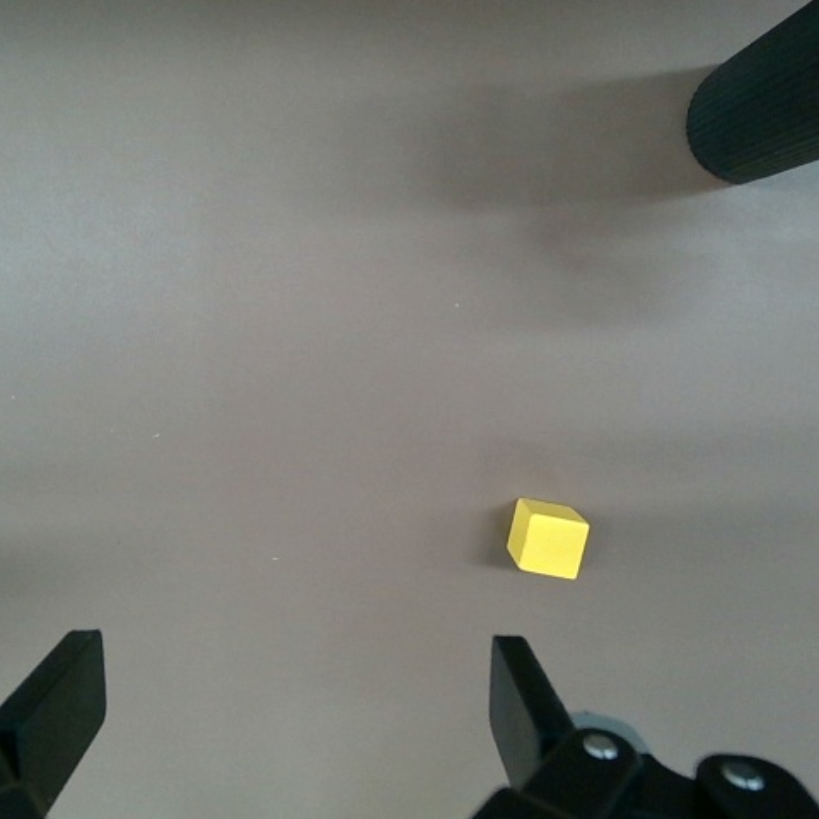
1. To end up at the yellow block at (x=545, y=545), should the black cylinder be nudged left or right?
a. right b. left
b
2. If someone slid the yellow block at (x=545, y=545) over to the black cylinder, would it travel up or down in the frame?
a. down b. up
b
